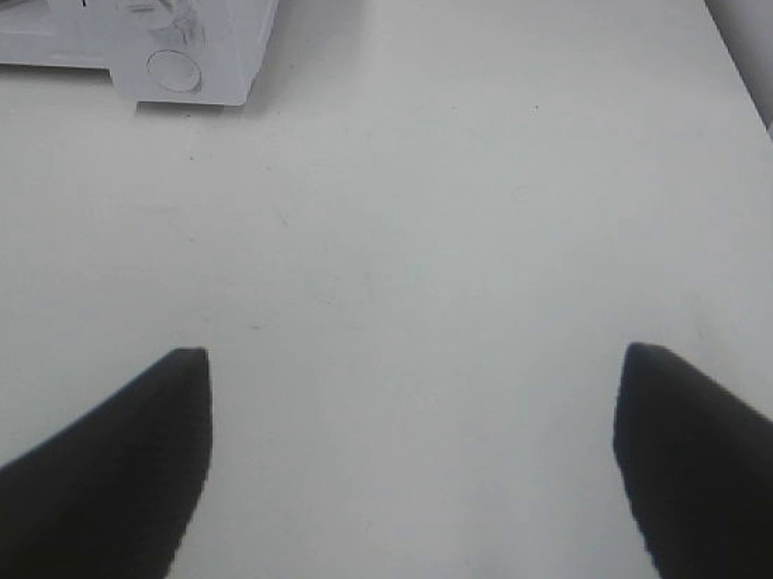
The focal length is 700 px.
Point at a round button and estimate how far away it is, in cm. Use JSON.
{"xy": [176, 72], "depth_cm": 49.9}
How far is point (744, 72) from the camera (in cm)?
64.8
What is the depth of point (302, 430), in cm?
37.5
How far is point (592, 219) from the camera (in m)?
0.485
